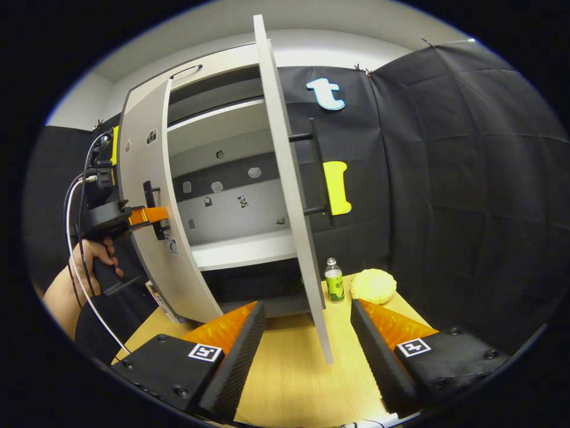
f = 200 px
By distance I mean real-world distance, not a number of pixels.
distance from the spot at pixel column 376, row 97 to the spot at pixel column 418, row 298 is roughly 1.164m
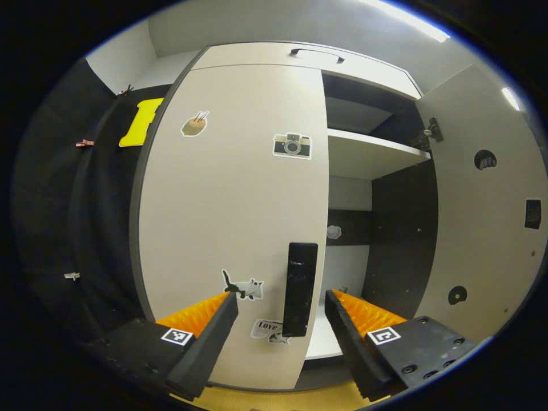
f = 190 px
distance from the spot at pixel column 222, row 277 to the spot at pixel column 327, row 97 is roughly 0.443m
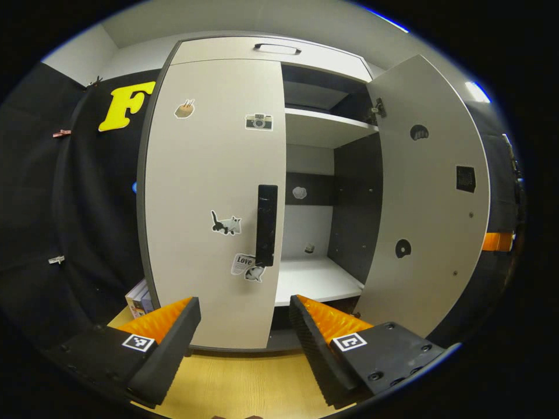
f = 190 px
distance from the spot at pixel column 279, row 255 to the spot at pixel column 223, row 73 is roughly 0.431m
